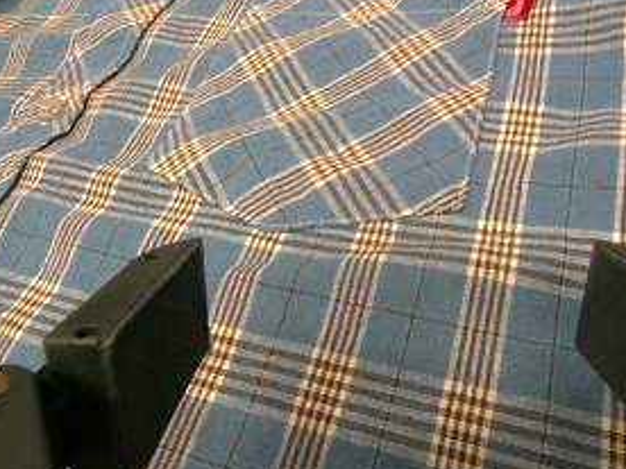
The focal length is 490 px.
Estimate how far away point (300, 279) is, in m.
0.136
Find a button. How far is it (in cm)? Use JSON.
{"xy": [53, 107], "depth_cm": 20.5}
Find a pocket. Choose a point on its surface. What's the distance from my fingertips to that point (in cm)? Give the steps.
Where the fingertips would meet: pixel (383, 275), depth ≈ 11.2 cm
Pocket: pixel (323, 137), depth ≈ 16.4 cm
Ahead = object depth − fingertip depth = 16.4 − 11.2 = 5.2 cm
Right of the fingertips ≈ -1.6 cm
Down from the fingertips ≈ -4.3 cm
Total distance = √(ahead² + right² + down²) = √(5.2² + (-1.6)² + (-4.3)²) = 6.9 cm
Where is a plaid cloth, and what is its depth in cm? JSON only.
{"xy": [400, 148], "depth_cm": 15.4}
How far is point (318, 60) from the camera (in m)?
0.186
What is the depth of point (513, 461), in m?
0.104
